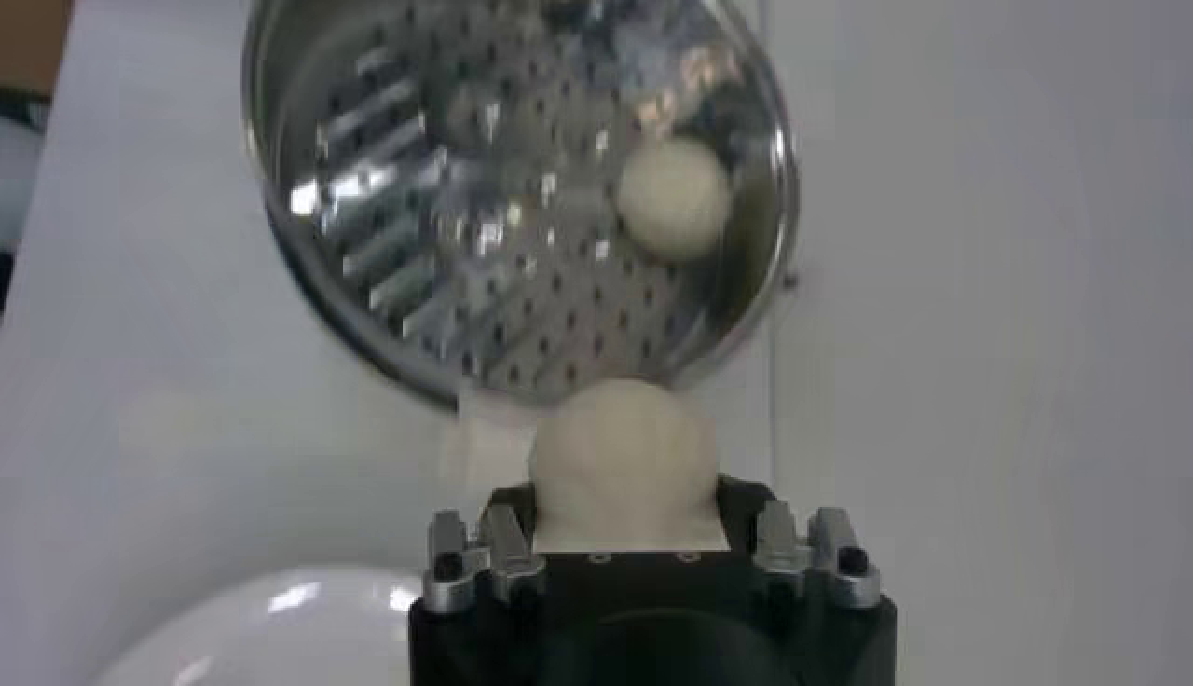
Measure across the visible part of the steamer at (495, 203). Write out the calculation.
Actual size ≈ 27.5 cm
Edge pixels: (267, 203), (796, 203)
Size in the image = 796 − 267 = 529 px
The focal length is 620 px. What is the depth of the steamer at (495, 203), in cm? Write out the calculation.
Depth = focal length × actual size / size in the image = 620 × 27.5 / 529 = 32.2 cm
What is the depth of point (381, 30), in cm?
36.2
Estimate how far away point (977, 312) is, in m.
0.661
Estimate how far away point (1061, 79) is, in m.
0.789
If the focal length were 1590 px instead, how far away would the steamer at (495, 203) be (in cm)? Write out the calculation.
Depth = focal length × actual size / size in the image = 1590 × 27.5 / 529 = 82.7 cm
